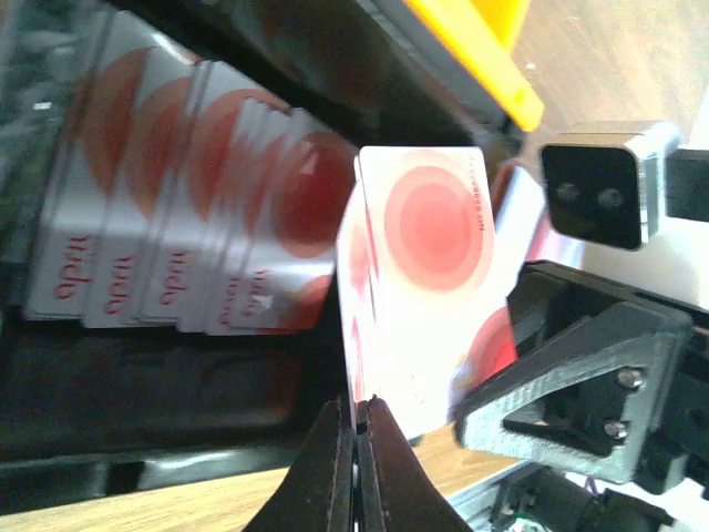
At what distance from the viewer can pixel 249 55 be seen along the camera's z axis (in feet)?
0.464

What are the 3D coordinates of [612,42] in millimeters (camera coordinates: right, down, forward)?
(224, -197, 371)

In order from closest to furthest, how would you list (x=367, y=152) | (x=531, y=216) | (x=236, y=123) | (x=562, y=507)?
(x=367, y=152)
(x=236, y=123)
(x=531, y=216)
(x=562, y=507)

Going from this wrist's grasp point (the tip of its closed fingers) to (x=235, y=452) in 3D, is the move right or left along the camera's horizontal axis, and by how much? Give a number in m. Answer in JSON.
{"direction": "left", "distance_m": 0.028}

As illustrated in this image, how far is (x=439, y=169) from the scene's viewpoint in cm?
13.9

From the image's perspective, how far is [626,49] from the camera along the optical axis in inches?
15.57

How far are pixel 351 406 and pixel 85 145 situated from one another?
100mm

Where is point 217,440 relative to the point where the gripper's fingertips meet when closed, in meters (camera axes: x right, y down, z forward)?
(-0.032, 0.005, 0.004)

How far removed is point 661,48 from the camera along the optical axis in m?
0.461

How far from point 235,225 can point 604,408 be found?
0.485ft

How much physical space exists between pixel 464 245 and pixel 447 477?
0.969 ft

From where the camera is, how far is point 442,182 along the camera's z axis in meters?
0.139

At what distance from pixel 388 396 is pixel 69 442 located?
3.15 inches

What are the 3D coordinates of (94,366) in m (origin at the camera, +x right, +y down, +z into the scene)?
(-0.069, 0.026, 0.115)

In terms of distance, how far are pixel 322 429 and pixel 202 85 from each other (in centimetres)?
11.1

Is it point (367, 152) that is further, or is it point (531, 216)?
point (531, 216)

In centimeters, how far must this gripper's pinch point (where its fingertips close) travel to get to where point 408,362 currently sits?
4.1

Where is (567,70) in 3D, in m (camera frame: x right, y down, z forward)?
(0.164, -0.153, 0.328)

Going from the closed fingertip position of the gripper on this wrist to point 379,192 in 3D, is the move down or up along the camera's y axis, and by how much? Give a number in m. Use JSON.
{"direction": "up", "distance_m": 0.057}

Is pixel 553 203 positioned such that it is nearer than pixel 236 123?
No

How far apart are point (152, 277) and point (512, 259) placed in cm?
26.0

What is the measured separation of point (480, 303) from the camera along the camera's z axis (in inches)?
5.80

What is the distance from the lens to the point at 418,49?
10.7 centimetres

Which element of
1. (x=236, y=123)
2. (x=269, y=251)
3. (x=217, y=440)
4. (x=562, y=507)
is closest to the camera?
(x=217, y=440)

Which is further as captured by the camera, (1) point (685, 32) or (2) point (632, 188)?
(1) point (685, 32)

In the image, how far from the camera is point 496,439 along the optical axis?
140 millimetres

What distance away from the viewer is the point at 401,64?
0.372ft
